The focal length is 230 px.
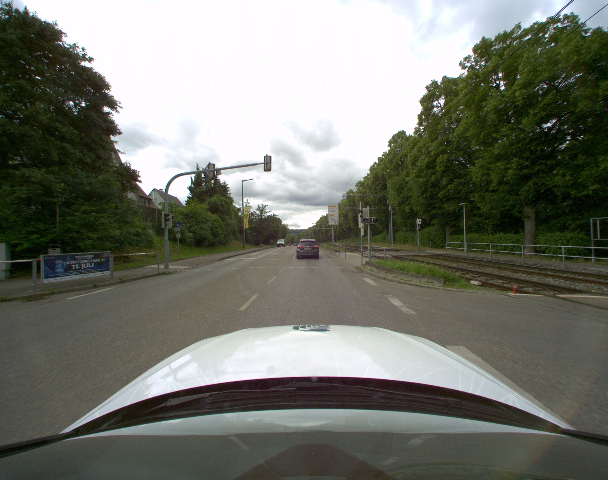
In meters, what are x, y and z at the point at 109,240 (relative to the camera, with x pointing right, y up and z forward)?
(-11.26, -0.13, 12.88)

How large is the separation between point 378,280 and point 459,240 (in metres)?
16.4

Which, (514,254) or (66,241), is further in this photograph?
(514,254)

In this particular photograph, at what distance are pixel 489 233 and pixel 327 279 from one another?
17232 mm

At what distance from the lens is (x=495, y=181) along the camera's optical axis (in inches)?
606

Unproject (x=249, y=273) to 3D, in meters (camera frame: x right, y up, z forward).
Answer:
(-2.66, -1.55, 10.30)

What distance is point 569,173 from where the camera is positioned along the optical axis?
12.0 m

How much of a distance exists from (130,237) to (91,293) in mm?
10412

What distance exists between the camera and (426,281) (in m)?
7.66

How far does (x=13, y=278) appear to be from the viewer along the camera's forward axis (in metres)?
9.02

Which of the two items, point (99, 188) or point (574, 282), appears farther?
point (99, 188)

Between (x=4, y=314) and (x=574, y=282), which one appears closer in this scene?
(x=4, y=314)

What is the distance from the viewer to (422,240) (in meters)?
26.3

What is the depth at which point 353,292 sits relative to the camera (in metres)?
6.51

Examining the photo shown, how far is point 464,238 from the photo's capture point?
20008mm

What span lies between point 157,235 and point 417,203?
25759mm

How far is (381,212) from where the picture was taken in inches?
1517

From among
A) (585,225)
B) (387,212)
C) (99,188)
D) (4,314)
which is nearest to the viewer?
(4,314)

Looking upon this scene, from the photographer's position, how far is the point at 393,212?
34575 mm

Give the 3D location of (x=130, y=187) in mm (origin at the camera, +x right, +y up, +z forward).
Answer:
(-10924, 3090, 13964)

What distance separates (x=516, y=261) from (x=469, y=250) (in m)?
6.44

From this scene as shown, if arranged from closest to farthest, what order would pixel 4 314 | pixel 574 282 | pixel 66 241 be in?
pixel 4 314 < pixel 574 282 < pixel 66 241

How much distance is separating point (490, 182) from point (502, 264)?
6.71 metres
